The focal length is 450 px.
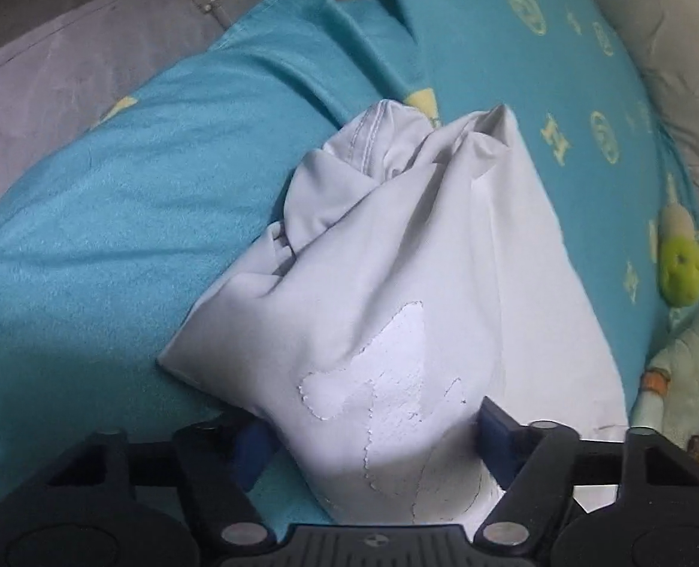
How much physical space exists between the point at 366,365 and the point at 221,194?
102 millimetres

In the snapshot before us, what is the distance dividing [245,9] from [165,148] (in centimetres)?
68.5

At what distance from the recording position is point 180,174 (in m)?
0.173

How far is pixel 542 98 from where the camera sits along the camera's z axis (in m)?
0.389

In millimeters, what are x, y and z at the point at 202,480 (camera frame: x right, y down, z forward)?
(-29, 37, 76)

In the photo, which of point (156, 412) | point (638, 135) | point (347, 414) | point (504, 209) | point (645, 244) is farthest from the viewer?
point (638, 135)

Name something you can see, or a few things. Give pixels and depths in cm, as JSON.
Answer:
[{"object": "teal bedsheet", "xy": [73, 216], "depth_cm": 14.7}, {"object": "teal pillow", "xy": [541, 78], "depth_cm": 40.4}, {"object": "green plush toy", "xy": [684, 270], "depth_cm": 57.8}, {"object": "grey pillow", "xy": [678, 60], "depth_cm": 73.0}, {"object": "white garment", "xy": [391, 264], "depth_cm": 13.9}]

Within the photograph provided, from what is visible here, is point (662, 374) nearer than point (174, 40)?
Yes

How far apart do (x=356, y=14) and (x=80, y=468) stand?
30.1 cm

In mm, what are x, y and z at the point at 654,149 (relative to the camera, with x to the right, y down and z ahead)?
(634, -291, 749)

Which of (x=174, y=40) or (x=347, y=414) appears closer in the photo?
(x=347, y=414)

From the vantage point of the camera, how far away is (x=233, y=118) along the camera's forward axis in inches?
7.65

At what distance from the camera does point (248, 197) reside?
0.185 meters

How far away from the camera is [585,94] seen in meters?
0.495

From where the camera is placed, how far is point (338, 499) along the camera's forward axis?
122 millimetres

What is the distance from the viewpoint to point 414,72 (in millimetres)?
249

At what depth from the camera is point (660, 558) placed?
1.70 inches

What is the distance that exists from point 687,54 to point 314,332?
1.130 meters
